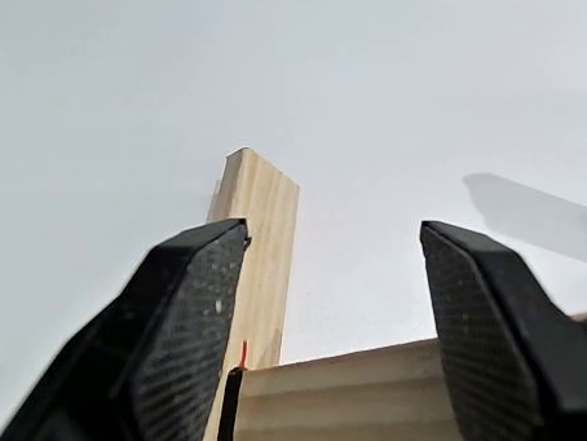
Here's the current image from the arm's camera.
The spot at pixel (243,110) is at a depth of 25.9 cm.
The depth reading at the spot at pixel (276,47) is 29.5 cm.
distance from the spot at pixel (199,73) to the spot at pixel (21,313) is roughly 17.6 cm
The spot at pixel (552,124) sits 27.2 cm from the camera.
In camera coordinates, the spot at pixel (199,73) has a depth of 27.4 cm.
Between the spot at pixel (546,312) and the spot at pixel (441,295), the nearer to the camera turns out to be the spot at pixel (546,312).
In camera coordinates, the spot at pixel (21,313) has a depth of 18.5 cm.
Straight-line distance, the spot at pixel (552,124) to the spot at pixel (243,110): 22.4 cm.
